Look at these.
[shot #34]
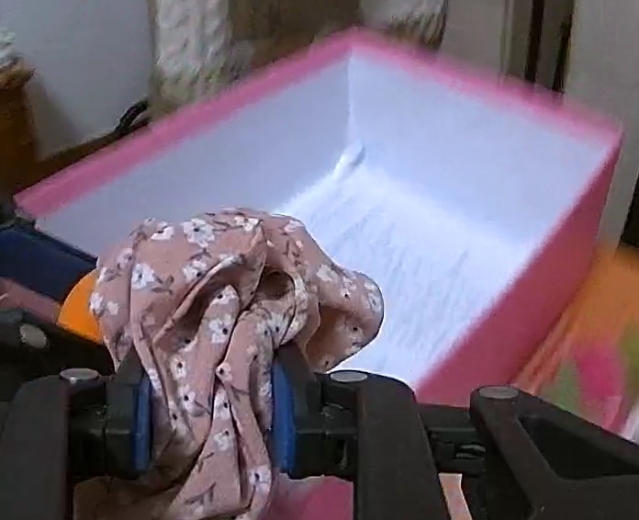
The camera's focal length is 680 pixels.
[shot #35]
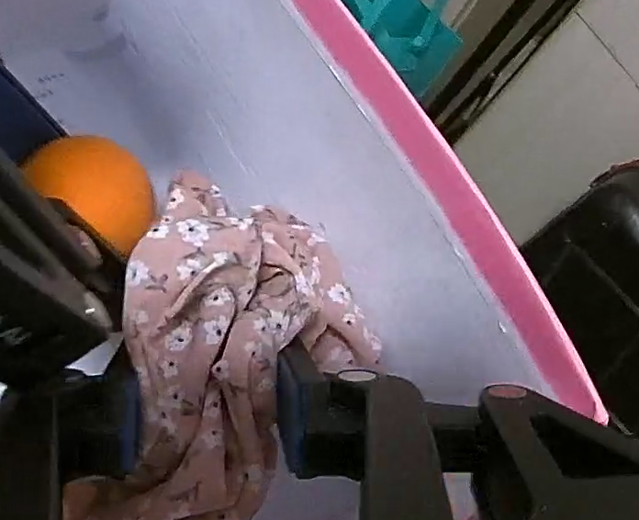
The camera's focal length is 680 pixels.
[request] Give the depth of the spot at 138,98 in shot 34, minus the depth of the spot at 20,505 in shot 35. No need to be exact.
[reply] 1.64 m
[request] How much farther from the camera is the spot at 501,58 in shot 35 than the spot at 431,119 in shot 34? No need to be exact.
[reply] 0.49 m
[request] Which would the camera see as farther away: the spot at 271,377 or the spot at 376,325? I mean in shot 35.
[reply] The spot at 376,325
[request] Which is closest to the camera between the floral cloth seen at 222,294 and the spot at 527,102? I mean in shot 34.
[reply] The floral cloth seen at 222,294
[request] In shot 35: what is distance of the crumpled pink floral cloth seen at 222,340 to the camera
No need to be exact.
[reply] 0.13 m
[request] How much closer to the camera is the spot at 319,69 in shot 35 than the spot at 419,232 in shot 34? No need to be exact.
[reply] 0.30 m
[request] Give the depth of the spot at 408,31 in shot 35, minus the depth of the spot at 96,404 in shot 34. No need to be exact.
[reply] 0.80 m
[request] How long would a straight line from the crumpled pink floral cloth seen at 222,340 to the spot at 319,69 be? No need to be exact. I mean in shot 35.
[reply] 0.08 m
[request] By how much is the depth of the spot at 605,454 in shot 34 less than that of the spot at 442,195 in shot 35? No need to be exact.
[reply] 0.08 m
